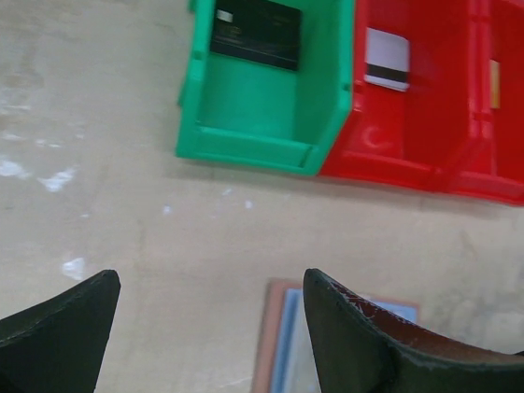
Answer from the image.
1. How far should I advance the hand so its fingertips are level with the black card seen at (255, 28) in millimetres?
Something like 270 mm.
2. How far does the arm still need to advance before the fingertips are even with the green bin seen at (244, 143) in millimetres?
Roughly 149 mm.
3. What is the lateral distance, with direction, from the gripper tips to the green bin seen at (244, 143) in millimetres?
20 mm right, roughly.
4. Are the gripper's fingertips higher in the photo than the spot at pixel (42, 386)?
Yes.
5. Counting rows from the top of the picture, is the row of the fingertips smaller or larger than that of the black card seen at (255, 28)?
The row number is larger for the fingertips.
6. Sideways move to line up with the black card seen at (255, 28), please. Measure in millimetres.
Should be 34 mm right.
